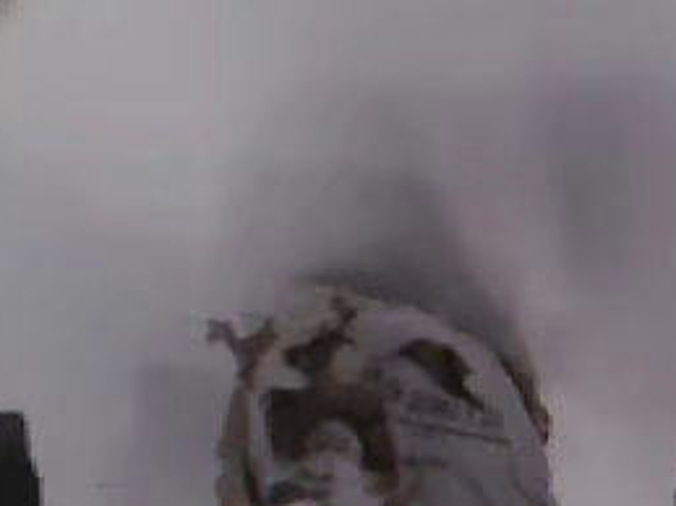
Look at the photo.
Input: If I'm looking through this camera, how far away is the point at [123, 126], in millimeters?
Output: 147mm.
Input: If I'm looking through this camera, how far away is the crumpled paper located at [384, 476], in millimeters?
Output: 140mm.
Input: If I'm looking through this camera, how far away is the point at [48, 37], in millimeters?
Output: 144mm.
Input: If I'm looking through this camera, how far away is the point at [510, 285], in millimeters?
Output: 152mm.
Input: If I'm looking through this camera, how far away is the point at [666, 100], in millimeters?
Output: 143mm.
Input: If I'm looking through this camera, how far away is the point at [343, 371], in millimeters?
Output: 127mm.
